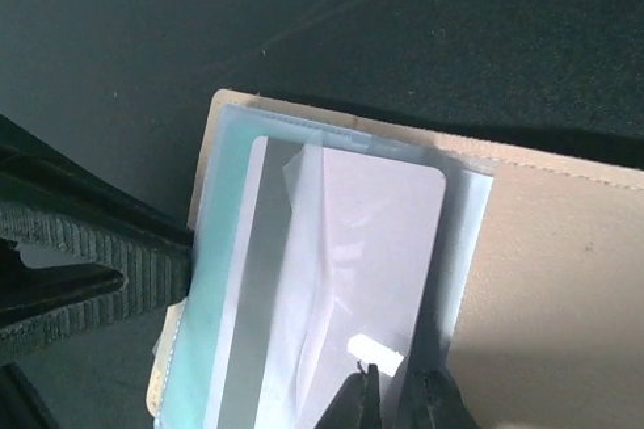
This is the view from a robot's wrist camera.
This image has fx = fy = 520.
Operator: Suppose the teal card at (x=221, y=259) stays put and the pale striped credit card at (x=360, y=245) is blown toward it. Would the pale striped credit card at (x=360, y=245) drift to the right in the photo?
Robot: no
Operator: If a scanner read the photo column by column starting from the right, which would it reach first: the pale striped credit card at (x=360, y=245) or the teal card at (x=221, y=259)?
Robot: the pale striped credit card
